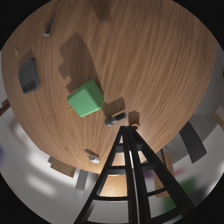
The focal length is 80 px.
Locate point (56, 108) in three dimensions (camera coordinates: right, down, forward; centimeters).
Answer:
(-12.4, -0.8, 14.7)

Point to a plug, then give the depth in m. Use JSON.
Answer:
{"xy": [86, 99], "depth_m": 0.090}

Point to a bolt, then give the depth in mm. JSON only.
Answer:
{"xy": [114, 119], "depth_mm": 131}

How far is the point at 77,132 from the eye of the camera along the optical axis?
18.8 cm

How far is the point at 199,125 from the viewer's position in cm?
118.7

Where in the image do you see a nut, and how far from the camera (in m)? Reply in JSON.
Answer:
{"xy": [135, 123], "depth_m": 0.135}

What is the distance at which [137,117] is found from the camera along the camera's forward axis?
0.139m

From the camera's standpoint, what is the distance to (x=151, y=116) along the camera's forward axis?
0.134 m

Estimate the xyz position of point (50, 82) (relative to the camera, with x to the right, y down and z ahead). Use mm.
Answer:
(-118, -57, 111)

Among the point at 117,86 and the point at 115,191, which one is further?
the point at 115,191

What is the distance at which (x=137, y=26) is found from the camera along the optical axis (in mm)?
55

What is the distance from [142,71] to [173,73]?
0.053 meters

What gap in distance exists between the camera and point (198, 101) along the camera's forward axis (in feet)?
0.320

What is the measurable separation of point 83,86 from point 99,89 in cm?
3.6

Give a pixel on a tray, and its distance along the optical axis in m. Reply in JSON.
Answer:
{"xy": [31, 79], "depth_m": 0.102}

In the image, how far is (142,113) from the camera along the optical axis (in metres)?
0.133

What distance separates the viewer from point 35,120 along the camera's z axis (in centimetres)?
19.7

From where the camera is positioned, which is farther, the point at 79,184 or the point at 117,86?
the point at 79,184

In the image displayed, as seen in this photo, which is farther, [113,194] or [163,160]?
[163,160]

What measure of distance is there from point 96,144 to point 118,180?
3.383 feet
